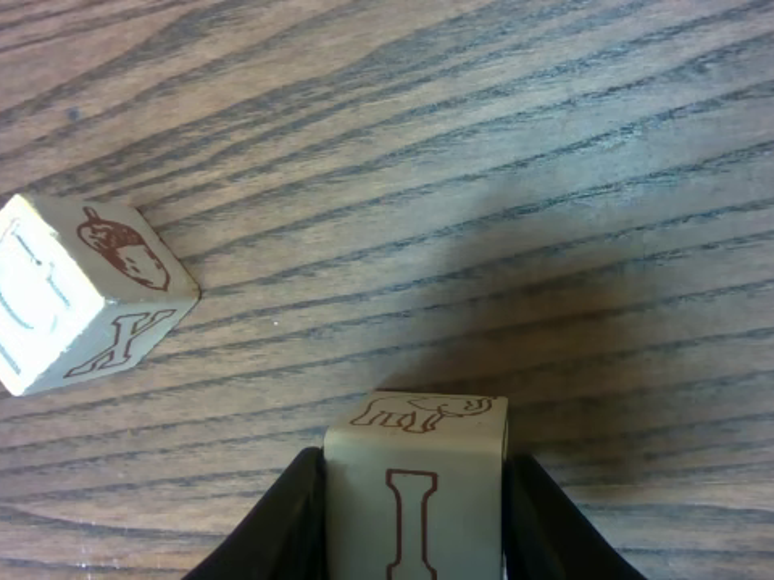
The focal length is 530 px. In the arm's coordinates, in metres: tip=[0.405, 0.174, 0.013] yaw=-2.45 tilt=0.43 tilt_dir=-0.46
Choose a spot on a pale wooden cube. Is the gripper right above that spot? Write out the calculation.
Pale wooden cube: pixel (66, 289)
Where the gripper would land: (431, 479)
Error right in the picture ≈ -0.069 m
Error up in the picture ≈ 0.034 m
Picture right, in the arm's axes = (cos(yaw), sin(yaw)) = (cos(-2.45), sin(-2.45)) = (-0.770, -0.638)
Picture up, in the arm's axes = (-sin(yaw), cos(yaw)) = (0.638, -0.770)
Move = error right × picture right + error up × picture up = -0.069 × (-0.770, -0.638) + 0.034 × (0.638, -0.770) = (0.075, 0.018) m
New position = tip + move = (0.405, 0.174) + (0.075, 0.018) = (0.480, 0.192) m
Length of the move = √(0.075² + 0.018²) = 0.077 m
Lined up (within 0.02 m)? 0.077 ≥ 0.02, so no
